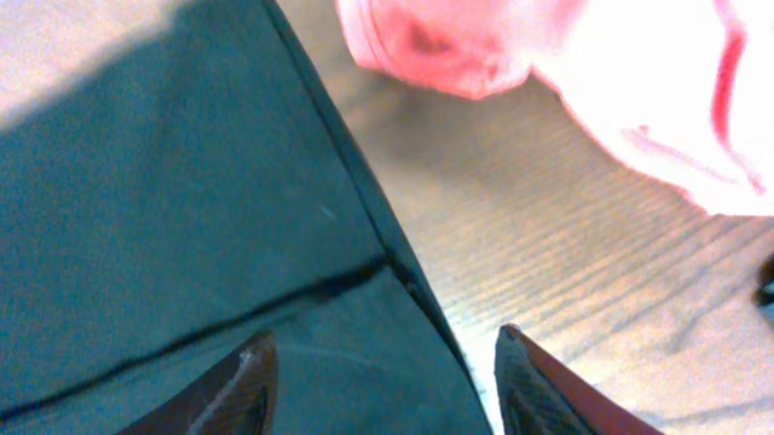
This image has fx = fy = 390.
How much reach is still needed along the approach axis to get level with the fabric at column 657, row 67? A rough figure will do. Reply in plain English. In the pointing direction, the distance still to close between the jaws and the fabric at column 657, row 67 is 5 inches.
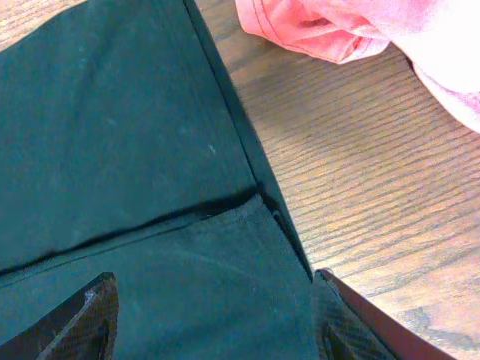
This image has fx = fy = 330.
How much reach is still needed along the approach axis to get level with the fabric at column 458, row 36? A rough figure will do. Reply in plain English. In the pointing direction, the distance still to close between the jaws and the fabric at column 458, row 36 is 5 inches.
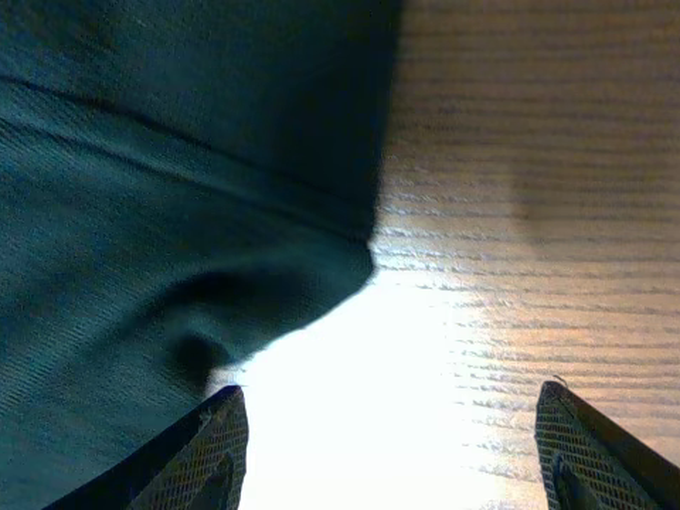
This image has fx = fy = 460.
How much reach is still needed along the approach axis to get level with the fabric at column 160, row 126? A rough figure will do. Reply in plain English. In the pointing direction, the distance still to close between the jaws and the fabric at column 160, row 126 is 2 inches.
